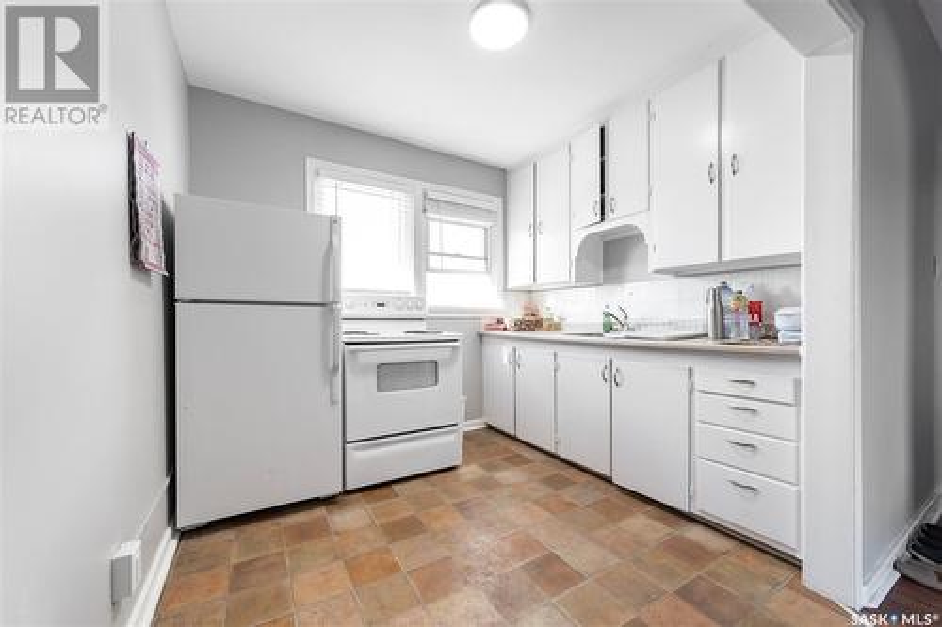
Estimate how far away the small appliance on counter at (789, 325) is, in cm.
170.9
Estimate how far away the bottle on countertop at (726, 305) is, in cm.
212.3
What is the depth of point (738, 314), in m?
2.10
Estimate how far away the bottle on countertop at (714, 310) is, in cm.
211.5
